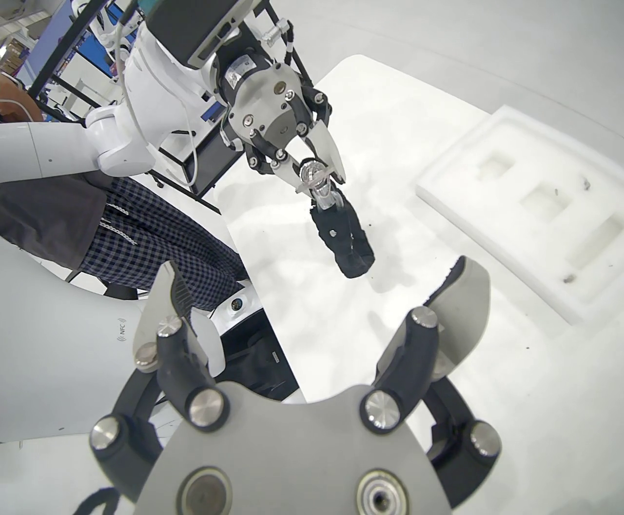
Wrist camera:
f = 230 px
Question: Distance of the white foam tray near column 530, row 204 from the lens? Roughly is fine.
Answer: Maybe 32 cm.

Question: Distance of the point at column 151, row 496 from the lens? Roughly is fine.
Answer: Maybe 4 cm.

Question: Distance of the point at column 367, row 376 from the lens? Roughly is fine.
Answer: Maybe 39 cm.

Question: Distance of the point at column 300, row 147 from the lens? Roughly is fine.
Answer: Maybe 64 cm.

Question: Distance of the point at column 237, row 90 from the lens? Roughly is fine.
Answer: Maybe 21 cm.

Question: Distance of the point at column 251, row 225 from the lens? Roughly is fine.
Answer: Maybe 63 cm.

